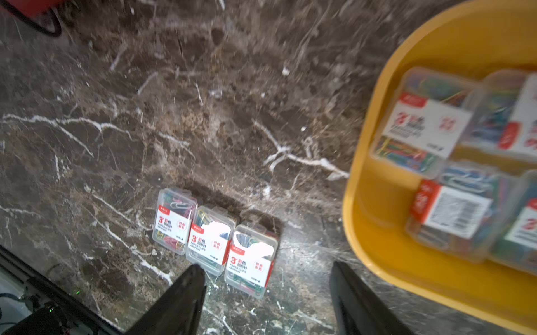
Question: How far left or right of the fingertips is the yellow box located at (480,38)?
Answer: Roughly 13cm right.

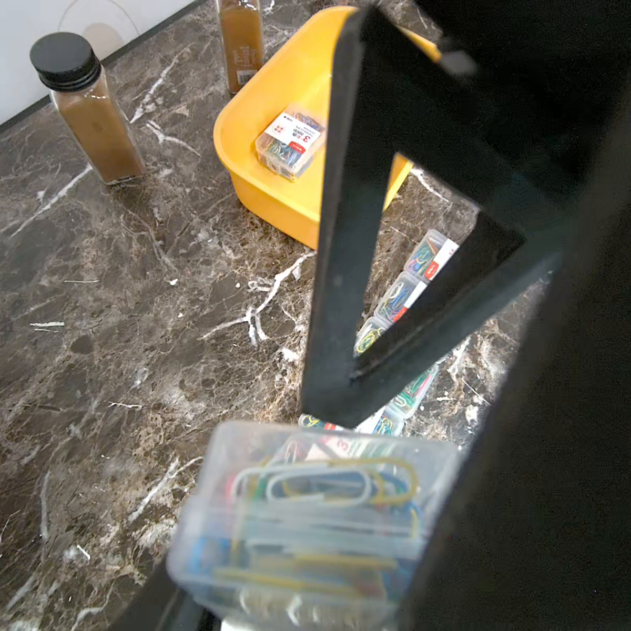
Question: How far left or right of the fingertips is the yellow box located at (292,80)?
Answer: Roughly 3cm left.

